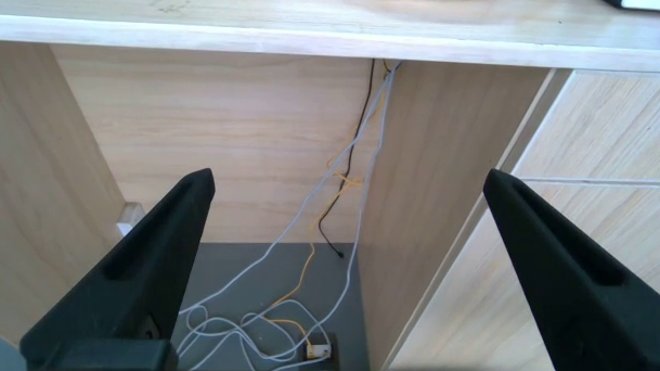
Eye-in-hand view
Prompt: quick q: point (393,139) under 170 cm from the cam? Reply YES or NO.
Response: YES

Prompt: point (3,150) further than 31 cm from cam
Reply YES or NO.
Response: YES

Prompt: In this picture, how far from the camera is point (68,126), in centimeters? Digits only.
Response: 83

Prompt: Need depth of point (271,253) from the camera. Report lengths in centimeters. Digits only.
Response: 122

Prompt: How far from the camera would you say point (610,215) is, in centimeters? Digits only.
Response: 43

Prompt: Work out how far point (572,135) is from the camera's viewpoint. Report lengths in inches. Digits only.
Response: 13

